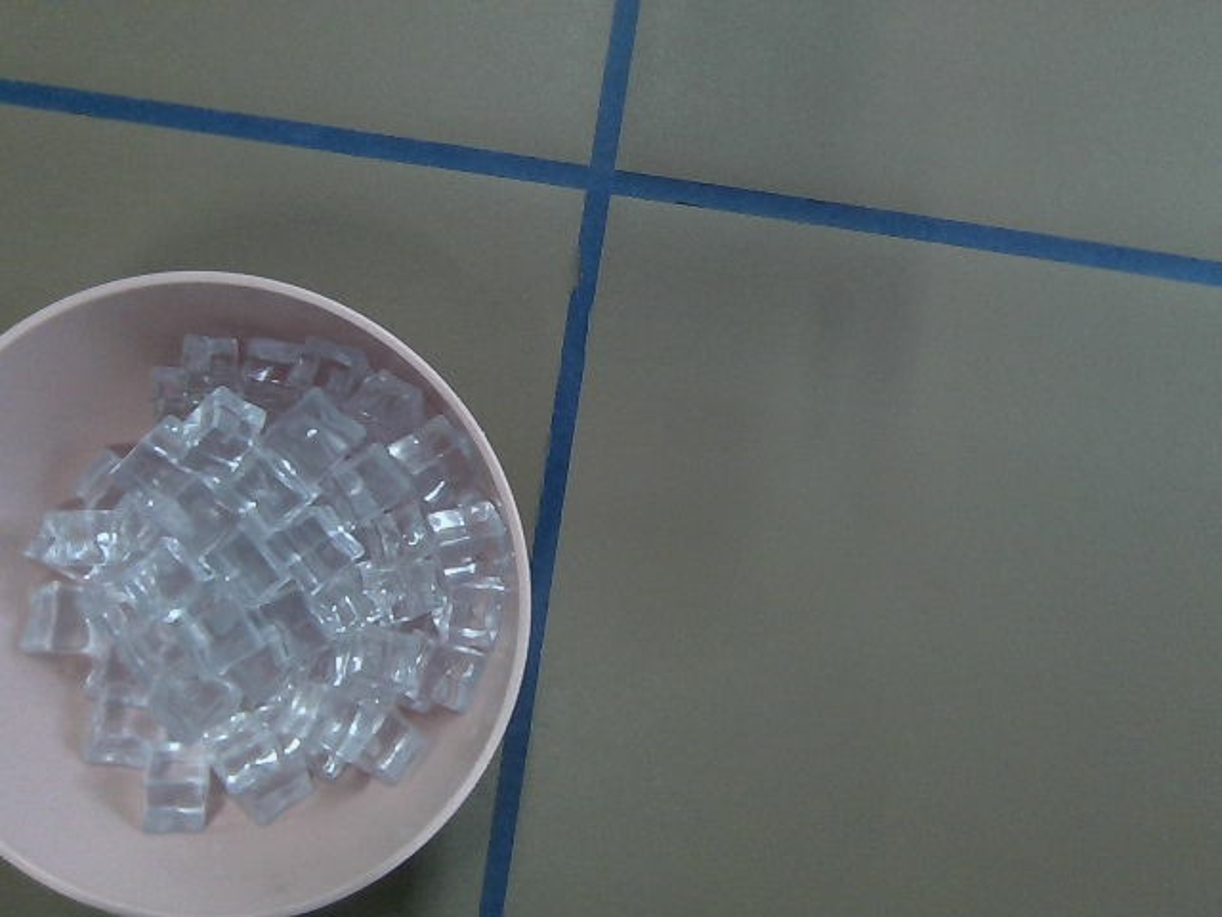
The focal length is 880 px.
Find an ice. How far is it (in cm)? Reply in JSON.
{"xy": [176, 774], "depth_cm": 31.3}
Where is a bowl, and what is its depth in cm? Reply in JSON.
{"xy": [79, 362], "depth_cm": 29.4}
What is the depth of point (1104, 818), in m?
0.37
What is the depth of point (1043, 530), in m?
0.37
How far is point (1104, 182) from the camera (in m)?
0.36
